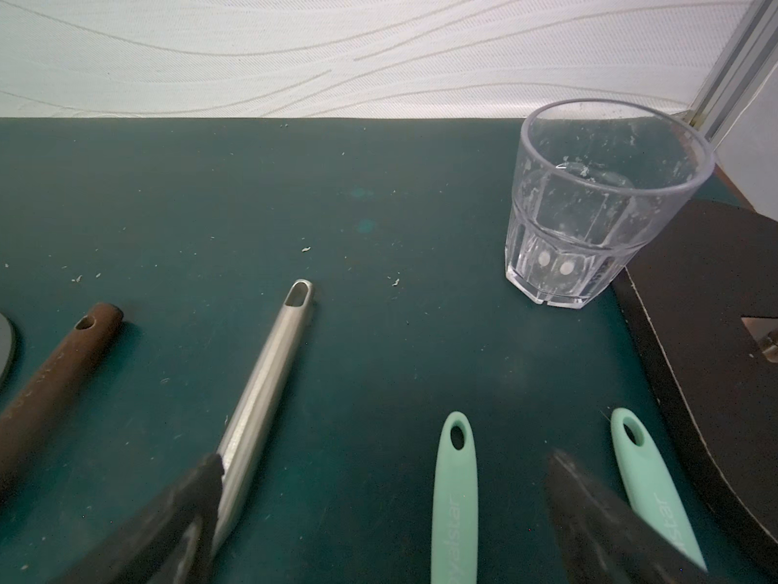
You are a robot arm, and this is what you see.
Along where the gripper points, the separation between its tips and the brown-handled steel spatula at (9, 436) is 5.4 centimeters.
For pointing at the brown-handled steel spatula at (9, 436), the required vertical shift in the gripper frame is down.
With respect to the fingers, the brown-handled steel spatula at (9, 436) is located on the left.
